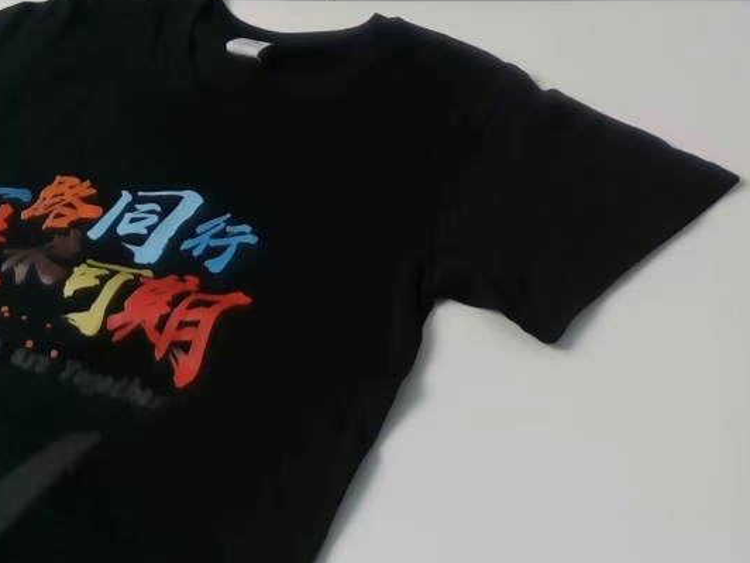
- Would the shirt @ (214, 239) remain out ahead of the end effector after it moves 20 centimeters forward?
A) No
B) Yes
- B
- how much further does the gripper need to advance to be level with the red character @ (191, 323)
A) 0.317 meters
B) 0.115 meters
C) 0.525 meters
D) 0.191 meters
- A
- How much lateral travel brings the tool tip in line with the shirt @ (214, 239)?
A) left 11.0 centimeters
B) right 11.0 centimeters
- A
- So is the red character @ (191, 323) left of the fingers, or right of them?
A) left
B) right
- A
